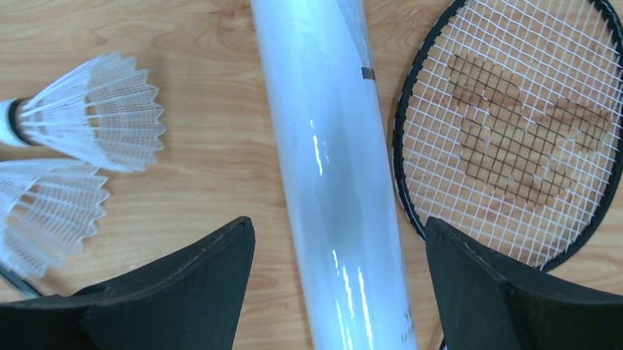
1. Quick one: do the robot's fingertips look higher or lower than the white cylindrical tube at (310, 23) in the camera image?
lower
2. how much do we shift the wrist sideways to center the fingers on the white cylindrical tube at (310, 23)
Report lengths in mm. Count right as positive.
-10
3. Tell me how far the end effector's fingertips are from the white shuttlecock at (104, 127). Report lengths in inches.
6.2
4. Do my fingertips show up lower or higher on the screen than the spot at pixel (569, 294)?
higher
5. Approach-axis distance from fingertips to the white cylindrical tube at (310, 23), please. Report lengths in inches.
3.6
